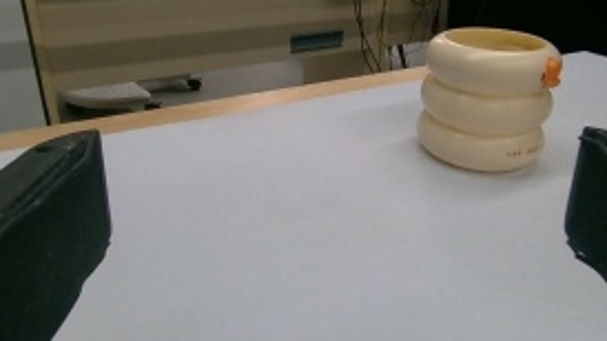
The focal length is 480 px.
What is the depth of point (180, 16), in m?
1.502
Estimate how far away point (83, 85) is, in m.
1.459
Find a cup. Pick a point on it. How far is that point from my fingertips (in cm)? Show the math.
Where the fingertips would meet: pixel (325, 149), depth ≈ 11.4 cm
Cup: pixel (486, 98), depth ≈ 36.0 cm
Forward = object depth − fingertip depth = 36.0 − 11.4 = 24.6 cm
Right of the fingertips ≈ 14.2 cm
Down from the fingertips ≈ -2.2 cm
Total distance = √(forward² + right² + down²) = √(24.6² + 14.2² + (-2.2)²) = 28.5 cm
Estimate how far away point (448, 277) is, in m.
0.274
